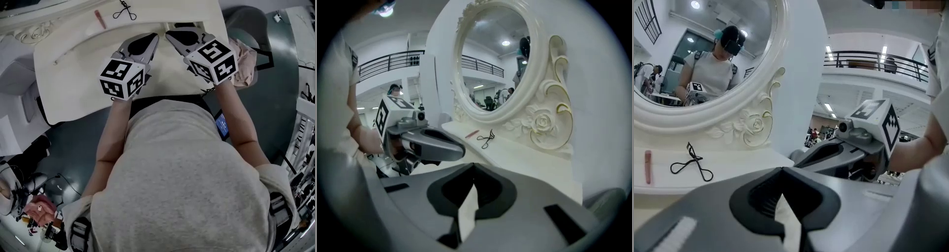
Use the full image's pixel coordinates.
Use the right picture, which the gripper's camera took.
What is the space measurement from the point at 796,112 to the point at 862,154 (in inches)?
18.02

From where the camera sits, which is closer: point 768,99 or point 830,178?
point 830,178

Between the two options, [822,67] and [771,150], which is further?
[822,67]

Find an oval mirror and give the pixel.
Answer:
(693, 42)

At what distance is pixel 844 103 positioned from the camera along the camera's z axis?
349.8cm

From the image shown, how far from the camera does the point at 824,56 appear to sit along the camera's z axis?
74.0 cm

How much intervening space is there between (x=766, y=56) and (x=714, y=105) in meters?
0.226

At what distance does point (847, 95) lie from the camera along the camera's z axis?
2909 millimetres

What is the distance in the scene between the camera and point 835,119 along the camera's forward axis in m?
4.335

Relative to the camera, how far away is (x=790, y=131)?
21.35 inches

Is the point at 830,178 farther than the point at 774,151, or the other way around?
the point at 774,151

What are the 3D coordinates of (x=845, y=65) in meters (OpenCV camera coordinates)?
(1.813, -1.941, 2.459)

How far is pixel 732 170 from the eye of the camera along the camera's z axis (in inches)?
6.61

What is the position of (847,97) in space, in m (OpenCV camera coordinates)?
(2.051, -1.015, 2.970)

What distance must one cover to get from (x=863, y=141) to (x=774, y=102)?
0.315 metres

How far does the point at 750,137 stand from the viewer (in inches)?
11.01

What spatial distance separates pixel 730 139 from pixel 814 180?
24.7cm

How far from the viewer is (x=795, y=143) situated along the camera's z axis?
65.4 centimetres
